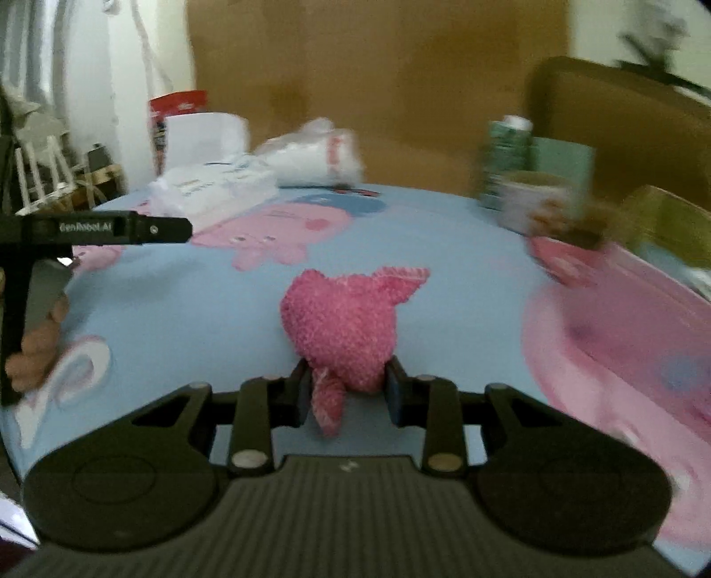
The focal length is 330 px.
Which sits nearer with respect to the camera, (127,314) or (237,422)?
(237,422)

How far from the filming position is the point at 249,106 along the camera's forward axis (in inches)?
22.84

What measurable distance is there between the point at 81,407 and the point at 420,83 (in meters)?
0.545

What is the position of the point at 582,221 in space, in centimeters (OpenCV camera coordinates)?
(29.7, -8.0, 33.5)

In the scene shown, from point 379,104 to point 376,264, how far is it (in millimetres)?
346

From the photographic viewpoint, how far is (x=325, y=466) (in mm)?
55

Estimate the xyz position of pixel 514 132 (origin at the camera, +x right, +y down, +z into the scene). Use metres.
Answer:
(0.214, -0.195, 0.352)

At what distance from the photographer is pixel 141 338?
19.8cm

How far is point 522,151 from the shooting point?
36.2cm

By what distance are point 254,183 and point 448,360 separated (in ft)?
1.053

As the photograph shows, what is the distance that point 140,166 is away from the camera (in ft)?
2.224

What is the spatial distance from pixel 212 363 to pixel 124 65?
0.811 meters

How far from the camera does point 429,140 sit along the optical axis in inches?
18.45

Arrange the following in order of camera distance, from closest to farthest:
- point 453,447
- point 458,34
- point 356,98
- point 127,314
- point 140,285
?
point 453,447
point 127,314
point 140,285
point 458,34
point 356,98

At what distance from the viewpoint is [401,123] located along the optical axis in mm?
475

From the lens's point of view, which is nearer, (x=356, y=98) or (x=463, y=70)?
(x=463, y=70)

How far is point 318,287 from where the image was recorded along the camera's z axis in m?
0.135
